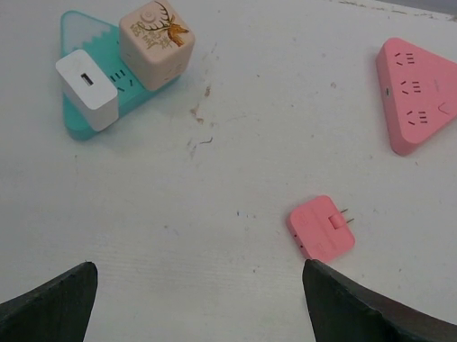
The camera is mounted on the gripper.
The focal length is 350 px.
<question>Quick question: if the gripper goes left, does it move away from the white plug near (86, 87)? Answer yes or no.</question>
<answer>no</answer>
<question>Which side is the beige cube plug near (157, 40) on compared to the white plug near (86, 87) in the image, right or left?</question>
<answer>right</answer>
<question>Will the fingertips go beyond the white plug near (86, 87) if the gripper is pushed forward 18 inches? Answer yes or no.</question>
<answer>yes</answer>
